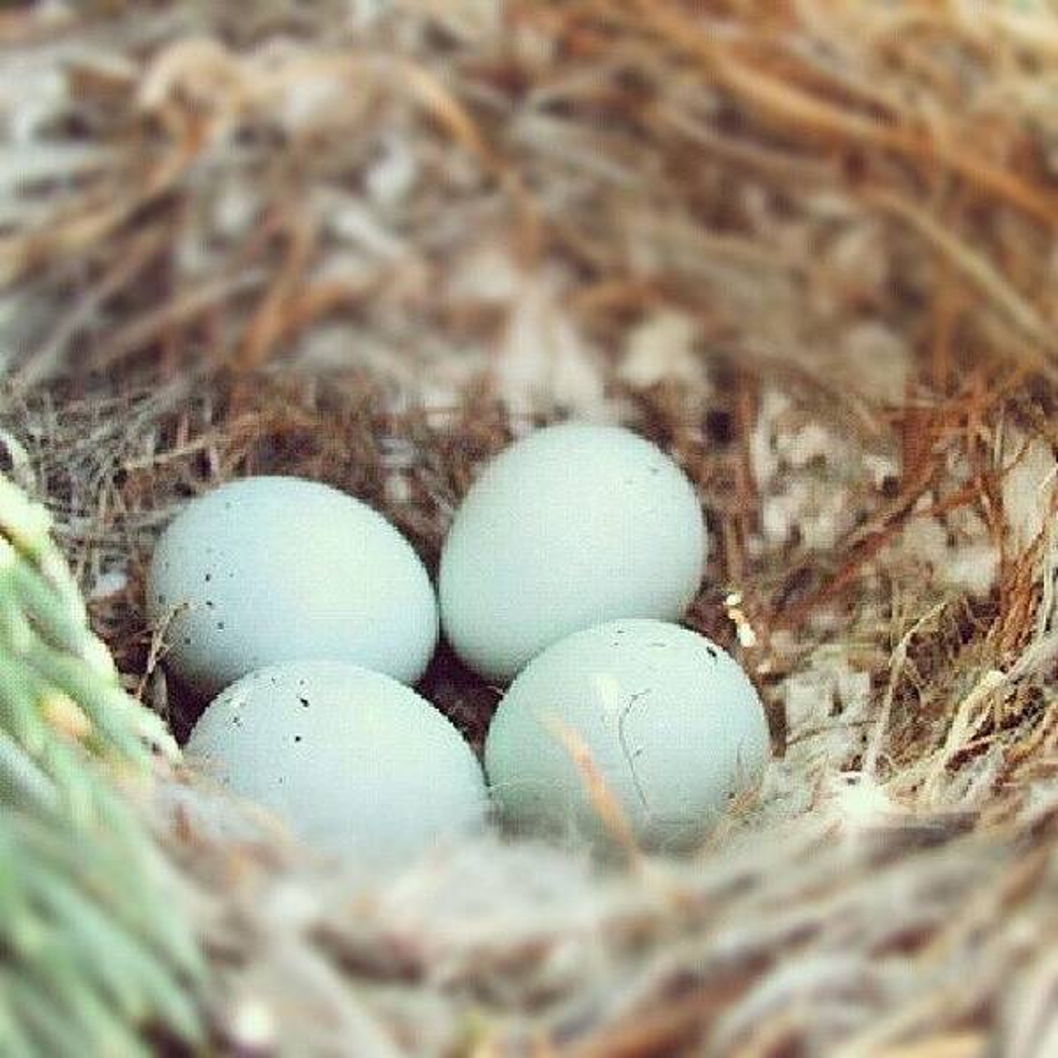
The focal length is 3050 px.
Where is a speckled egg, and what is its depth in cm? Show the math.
Location: (342, 760)
Opposite edges: (205, 711), (484, 810)
Span in the image = sqrt((484 - 205)**2 + (810 - 711)**2) = 296 px
True span ~ 1.7 cm
Distance = focal length * true span / span in the image = 3050 * 1.7 / 296 = 17.5 cm
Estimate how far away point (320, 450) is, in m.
0.201
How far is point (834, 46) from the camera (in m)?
0.164
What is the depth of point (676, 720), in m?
0.178
